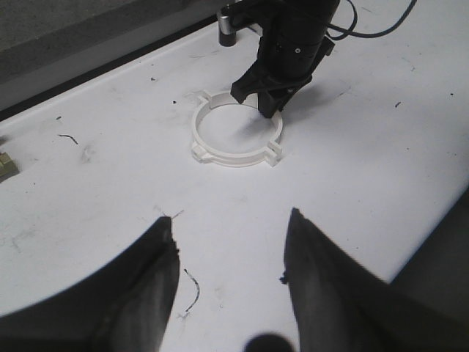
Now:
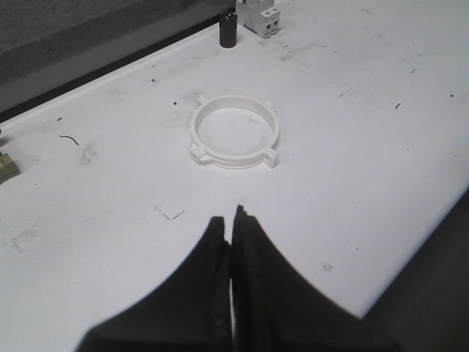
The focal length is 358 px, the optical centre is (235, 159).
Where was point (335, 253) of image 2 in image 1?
hidden
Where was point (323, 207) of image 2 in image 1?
[324, 205]
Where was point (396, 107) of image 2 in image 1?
[396, 106]
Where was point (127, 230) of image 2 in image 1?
[127, 229]
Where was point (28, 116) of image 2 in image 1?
[27, 115]
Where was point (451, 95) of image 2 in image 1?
[451, 94]
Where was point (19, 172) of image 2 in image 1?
[18, 171]
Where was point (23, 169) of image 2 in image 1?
[22, 169]
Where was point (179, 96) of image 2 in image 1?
[178, 95]
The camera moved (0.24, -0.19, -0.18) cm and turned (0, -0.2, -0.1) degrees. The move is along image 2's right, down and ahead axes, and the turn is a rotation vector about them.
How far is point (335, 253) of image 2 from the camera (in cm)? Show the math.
Same point in image 1: hidden, so can't triangulate
Depth ~ 38.9 cm
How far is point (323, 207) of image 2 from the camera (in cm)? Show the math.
Same point in image 1: (324, 205)
Lens distortion: small
Without the rotation = (324, 205) rotated by (0, 0.2, 0.1) degrees = (325, 205)
Parallax in x = 325 - 323 = 2 px, too small to triangulate
Depth ~ 42.6 cm
